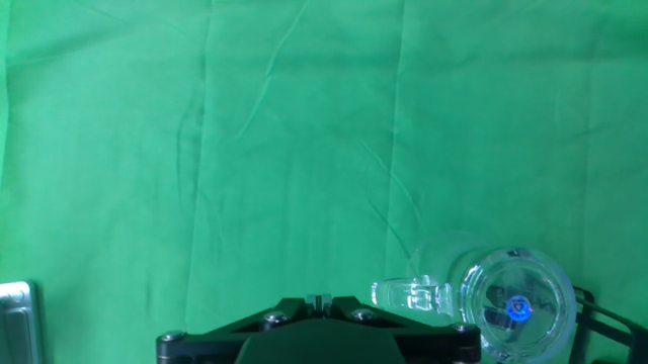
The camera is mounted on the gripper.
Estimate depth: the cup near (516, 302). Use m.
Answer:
Approximately 0.287 metres.
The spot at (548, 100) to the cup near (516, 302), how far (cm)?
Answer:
That's roughly 22.6 centimetres.
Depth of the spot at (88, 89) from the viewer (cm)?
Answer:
Its depth is about 42.9 centimetres.
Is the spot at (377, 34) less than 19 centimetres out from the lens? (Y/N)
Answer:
N
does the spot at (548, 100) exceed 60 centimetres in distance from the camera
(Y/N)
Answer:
N
